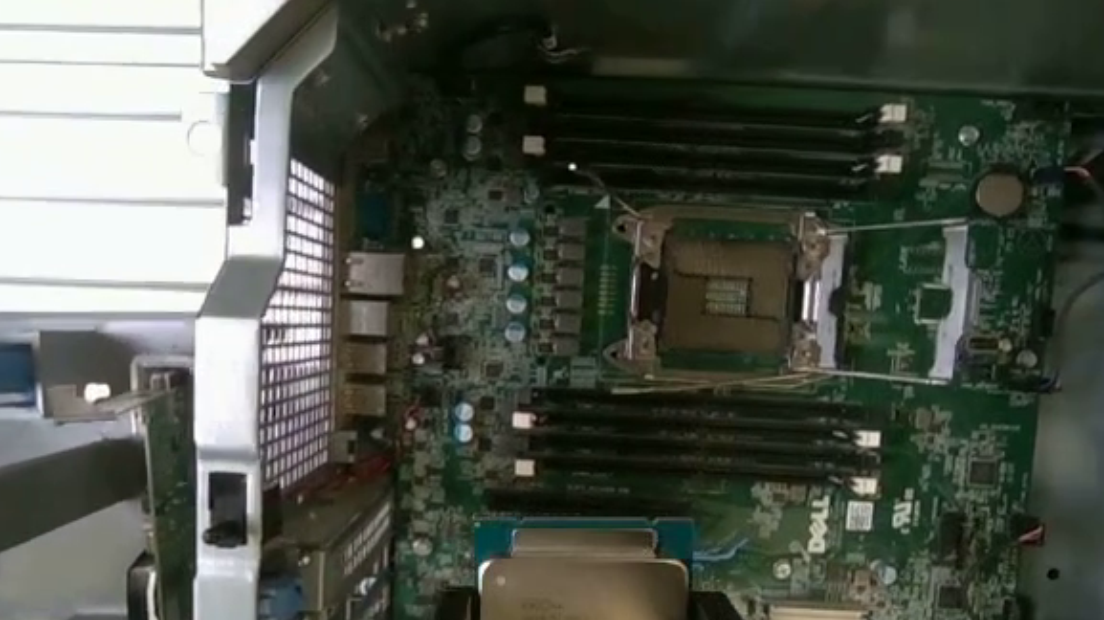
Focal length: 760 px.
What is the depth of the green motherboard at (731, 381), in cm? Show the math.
True span ≈ 29.5 cm
Opposite edges: (390, 353), (1036, 406)
Span in pixels = √((1036 - 390)² + (406 - 353)²) = 648 px
Depth = focal length · true span / span in pixels = 760 · 29.5 / 648 = 34.6 cm
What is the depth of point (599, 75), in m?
0.330
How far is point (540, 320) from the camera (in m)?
0.340
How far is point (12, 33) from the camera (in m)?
0.352
